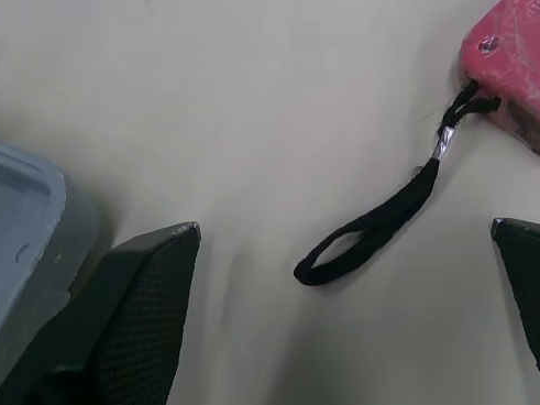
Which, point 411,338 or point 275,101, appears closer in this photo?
point 411,338

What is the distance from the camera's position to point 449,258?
106 millimetres

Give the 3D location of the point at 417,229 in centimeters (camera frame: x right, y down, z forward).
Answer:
(3.9, 0.7, 11.0)

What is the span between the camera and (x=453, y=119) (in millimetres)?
110

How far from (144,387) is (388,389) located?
56 millimetres

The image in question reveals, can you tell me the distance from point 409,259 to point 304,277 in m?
0.03

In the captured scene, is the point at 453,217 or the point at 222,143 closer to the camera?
the point at 453,217

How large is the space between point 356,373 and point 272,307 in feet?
0.09

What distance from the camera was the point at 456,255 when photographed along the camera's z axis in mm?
105

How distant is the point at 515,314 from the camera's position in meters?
0.10

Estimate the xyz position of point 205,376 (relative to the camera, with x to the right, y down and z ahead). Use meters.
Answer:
(-0.016, 0.043, 0.109)

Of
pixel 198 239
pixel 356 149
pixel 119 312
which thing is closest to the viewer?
pixel 119 312

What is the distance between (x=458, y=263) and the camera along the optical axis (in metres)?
0.10

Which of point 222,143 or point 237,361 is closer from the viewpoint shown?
point 237,361

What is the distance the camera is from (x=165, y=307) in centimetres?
8.1

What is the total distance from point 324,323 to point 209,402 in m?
0.03

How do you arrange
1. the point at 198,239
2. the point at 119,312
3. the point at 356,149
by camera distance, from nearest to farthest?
the point at 119,312, the point at 198,239, the point at 356,149

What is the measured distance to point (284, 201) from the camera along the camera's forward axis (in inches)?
4.81

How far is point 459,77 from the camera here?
0.12 m

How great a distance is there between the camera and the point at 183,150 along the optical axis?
0.14m

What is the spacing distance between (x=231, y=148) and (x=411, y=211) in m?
0.06

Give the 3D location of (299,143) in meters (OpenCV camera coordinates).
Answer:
(0.009, -0.017, 0.127)

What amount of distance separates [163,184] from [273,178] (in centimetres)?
3.3
